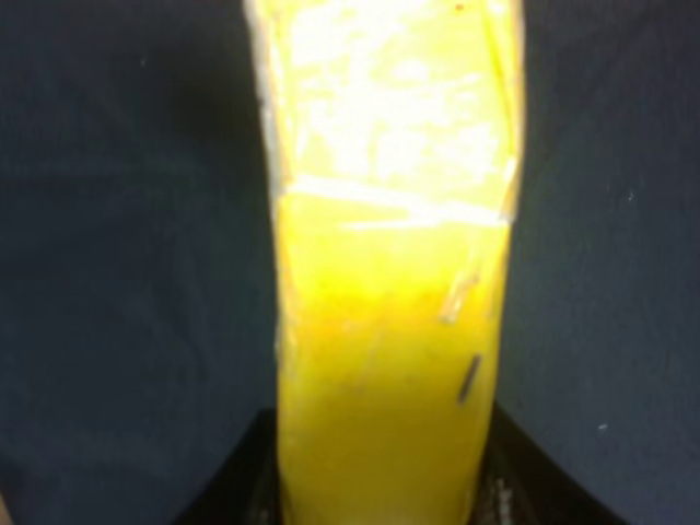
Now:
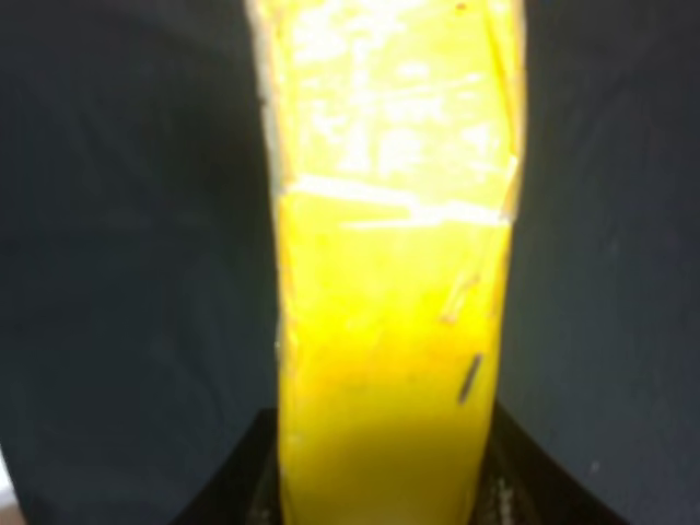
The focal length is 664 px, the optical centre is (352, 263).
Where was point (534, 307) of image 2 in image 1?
[542, 270]
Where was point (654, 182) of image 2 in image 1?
[674, 136]
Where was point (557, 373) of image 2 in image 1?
[564, 339]
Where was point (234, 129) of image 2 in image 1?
[223, 73]
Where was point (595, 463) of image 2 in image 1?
[601, 432]
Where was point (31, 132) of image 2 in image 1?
[0, 75]
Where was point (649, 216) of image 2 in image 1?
[667, 173]
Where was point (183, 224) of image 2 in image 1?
[168, 178]
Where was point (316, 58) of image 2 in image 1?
moved
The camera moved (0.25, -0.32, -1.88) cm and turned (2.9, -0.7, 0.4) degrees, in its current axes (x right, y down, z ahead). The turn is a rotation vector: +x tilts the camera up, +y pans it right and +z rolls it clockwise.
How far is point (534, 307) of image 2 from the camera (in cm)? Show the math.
In image 1: (542, 270)
Lens distortion: small
Without the rotation = (542, 270) rotated by (-2.9, 0.7, -0.4) degrees = (551, 302)
Parallax in x = 551 - 534 = 17 px
Pixels from centre = 551 - 352 = 199 px
Depth = (focal length * move right - pixels from centre * move ahead) / parallax = (664 * 0.25 - 199 * (-1.88)) / 17 = (166 - (-374.12)) / 17 = 540.12 / 17 = 31.8 cm
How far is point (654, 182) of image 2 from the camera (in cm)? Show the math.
In image 1: (674, 136)
Lens distortion: small
Without the rotation = (674, 136) rotated by (-2.9, 0.7, -0.4) degrees = (681, 168)
Parallax in x = 681 - 654 = 27 px
Pixels from centre = 681 - 352 = 329 px
Depth = (focal length * move right - pixels from centre * move ahead) / parallax = (664 * 0.25 - 329 * (-1.88)) / 27 = (166 - (-618.52)) / 27 = 784.52 / 27 = 29.1 cm
